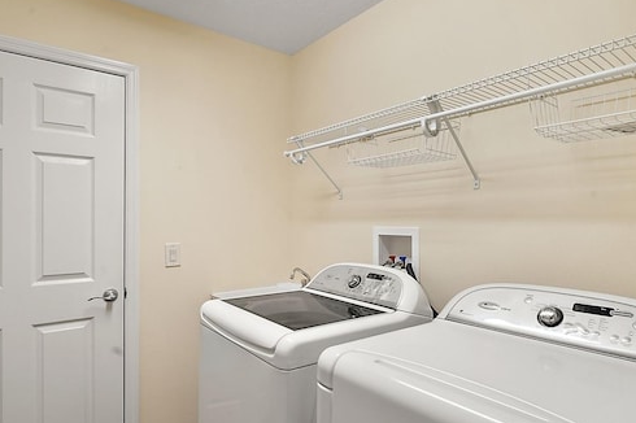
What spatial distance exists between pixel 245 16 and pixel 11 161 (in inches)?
52.7

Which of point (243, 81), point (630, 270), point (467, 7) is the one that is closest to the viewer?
point (630, 270)

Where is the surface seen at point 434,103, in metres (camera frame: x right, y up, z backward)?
(0.43, 0.40, -1.45)

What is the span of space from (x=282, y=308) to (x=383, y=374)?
0.78 m

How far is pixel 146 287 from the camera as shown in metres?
2.13

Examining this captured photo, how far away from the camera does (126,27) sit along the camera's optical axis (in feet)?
6.88

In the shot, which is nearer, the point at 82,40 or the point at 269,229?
the point at 82,40

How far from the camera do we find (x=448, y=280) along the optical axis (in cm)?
167

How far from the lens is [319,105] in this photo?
8.01 ft

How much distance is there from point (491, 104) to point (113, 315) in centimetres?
198

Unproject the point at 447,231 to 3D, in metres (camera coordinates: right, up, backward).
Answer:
(0.55, -0.09, -1.68)

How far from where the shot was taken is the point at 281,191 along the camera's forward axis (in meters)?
2.66

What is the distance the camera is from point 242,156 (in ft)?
8.17

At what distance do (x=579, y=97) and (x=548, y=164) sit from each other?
228mm

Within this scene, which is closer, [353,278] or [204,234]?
[353,278]

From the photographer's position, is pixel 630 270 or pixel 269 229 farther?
pixel 269 229

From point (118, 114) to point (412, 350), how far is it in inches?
72.7

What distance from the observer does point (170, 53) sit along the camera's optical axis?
2231mm

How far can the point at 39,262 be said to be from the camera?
188 centimetres

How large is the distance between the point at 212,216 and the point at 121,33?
1.05 metres

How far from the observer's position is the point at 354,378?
89 centimetres

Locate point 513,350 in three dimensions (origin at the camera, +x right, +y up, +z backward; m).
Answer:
(0.50, -0.36, -1.00)

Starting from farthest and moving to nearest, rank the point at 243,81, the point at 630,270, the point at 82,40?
the point at 243,81 → the point at 82,40 → the point at 630,270
